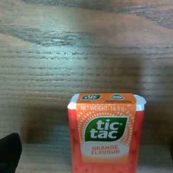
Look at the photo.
Query: Estimate how far the orange candy box at 107,132 sits to the left or right of the gripper tips. Answer in a sentence.
Result: The TCP must translate sideways to align with the orange candy box at 107,132, by 0.8cm right.
Query: Estimate the vertical offset, in the end effector's frame, from the end-effector axis to the orange candy box at 107,132. Answer in a sentence.
Result: In the wrist view, the vertical jog that puts the tool tip in line with the orange candy box at 107,132 is 1.9cm up.
